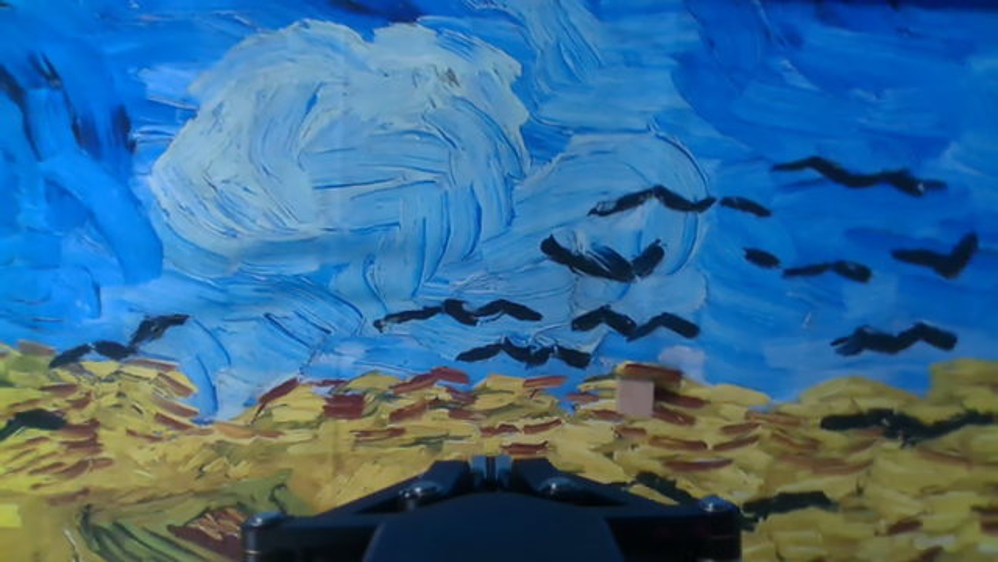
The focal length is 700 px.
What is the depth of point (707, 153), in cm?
40.7
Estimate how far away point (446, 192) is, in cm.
41.7
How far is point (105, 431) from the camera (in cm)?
43.5
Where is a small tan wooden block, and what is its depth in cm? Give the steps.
Location: (635, 391)
Endpoints: (616, 395), (654, 399)
Size in the image = √((654 - 616)² + (399 - 395)²) = 38 px
Physical size ≈ 2.1 cm
Depth = focal length · physical size / size in the image = 700 · 2.1 / 38 = 38.7 cm
